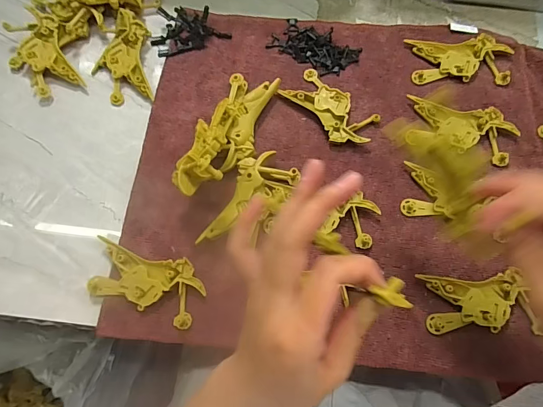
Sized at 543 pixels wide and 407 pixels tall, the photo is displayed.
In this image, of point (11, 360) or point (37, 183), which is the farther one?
point (11, 360)

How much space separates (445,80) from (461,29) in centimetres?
6.1

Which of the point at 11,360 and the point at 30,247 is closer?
the point at 30,247

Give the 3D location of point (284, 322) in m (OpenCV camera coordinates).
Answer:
(0.007, 0.058, 0.179)

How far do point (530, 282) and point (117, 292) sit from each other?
305mm

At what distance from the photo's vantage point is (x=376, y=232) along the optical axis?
327 mm

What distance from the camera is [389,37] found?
1.249ft

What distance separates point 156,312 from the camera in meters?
0.321

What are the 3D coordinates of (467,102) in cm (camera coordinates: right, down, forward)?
(19.7, -10.1, 35.4)

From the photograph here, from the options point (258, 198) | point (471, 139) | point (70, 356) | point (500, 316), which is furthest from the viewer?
point (70, 356)

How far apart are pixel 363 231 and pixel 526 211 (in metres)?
0.154

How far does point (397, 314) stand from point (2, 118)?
43.0 centimetres

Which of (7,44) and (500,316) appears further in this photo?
(7,44)

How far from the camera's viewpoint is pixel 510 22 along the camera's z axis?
38.4 cm

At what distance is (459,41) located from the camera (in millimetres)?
371

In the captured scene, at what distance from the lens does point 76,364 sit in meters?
0.400

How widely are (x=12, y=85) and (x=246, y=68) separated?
246 mm

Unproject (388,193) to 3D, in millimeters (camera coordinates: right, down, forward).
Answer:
(111, -9, 336)

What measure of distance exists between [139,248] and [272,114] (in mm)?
179

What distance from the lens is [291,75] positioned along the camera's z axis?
379 millimetres

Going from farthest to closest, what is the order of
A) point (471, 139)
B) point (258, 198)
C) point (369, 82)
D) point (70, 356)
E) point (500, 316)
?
point (70, 356), point (369, 82), point (471, 139), point (500, 316), point (258, 198)

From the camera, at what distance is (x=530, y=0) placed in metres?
0.370

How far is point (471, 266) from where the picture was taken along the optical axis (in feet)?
1.007
